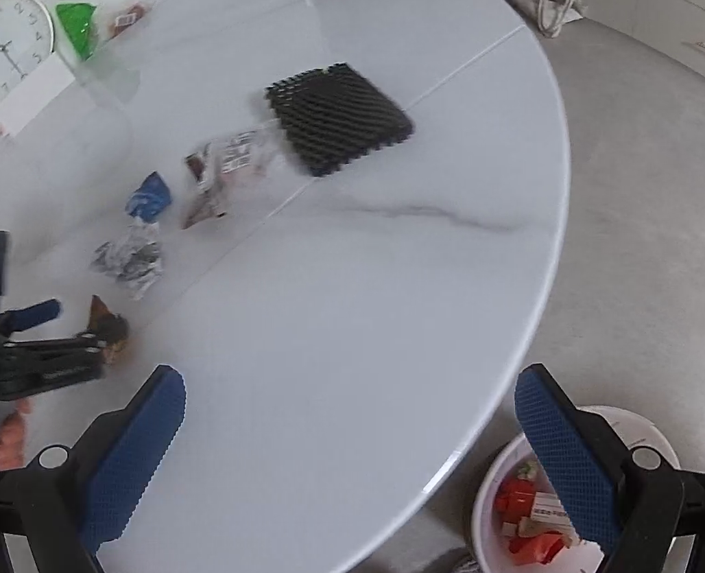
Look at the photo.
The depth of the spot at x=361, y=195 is 33.5 centimeters.
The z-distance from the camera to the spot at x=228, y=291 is 32.4 centimeters.
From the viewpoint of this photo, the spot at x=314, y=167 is 33.6 centimeters away.
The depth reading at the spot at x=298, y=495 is 24.3 centimeters.
